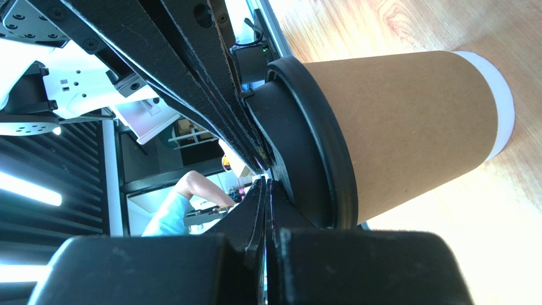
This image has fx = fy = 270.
Can you see whether the surface at 508,255 or the surface at 39,209 is farther from the camera? -> The surface at 39,209
What's the distance from my viewpoint to the surface at 23,33? -> About 0.194 meters
Which object lies further away from the lens, the surface at 159,172 or the surface at 317,164? -> The surface at 159,172
How far away does the surface at 137,161 sit from the point where this was shot? -> About 4.808 meters
Tell me how far into the scene the surface at 413,151 sits, measured from the camera. -> About 0.104 meters
In three-dimensional space, how far apart are the surface at 159,172 and the surface at 413,151? -> About 5.512 meters
